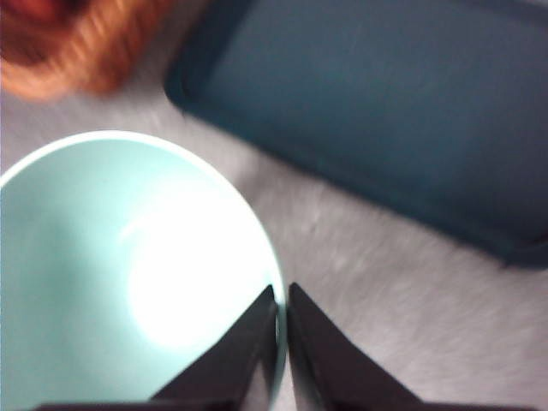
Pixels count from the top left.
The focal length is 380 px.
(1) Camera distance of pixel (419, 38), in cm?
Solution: 25.0
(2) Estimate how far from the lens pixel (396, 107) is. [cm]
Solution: 24.1
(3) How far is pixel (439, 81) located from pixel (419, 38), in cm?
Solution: 3.4
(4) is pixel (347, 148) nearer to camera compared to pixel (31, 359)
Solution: no
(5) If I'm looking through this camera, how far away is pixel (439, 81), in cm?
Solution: 23.9
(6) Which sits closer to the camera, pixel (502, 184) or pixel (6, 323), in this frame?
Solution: pixel (6, 323)
